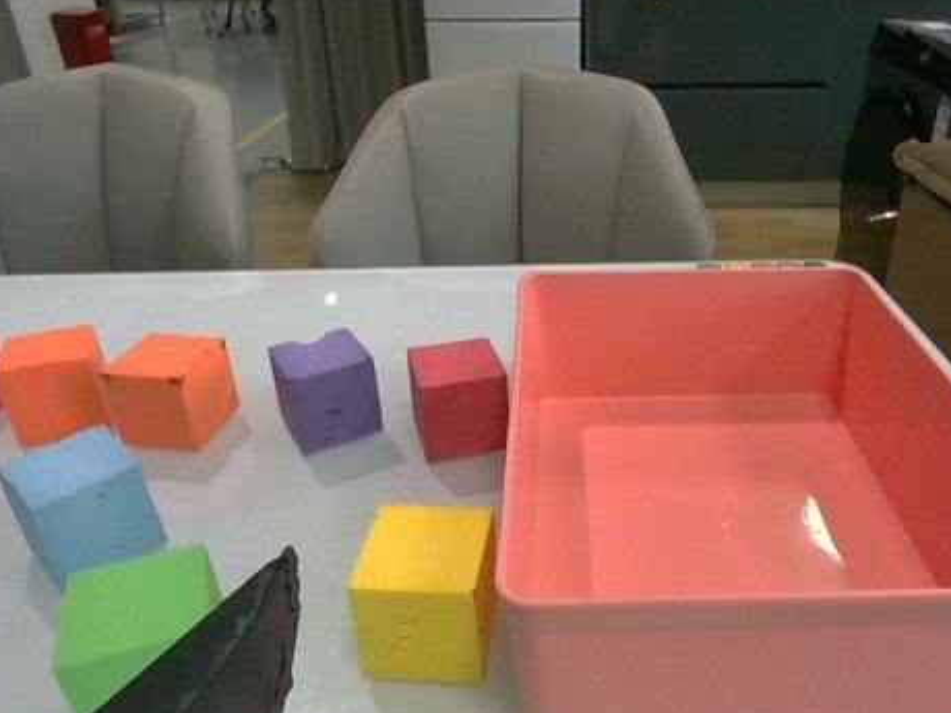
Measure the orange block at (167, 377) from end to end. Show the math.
Real span ≈ 8.7 cm
Edge pixels: (157, 334), (185, 446)
Span in pixels = √((185 - 157)² + (446 - 334)²) = 115 px
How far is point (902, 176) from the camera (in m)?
1.799
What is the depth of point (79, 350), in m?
0.587
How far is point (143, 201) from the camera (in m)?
1.022
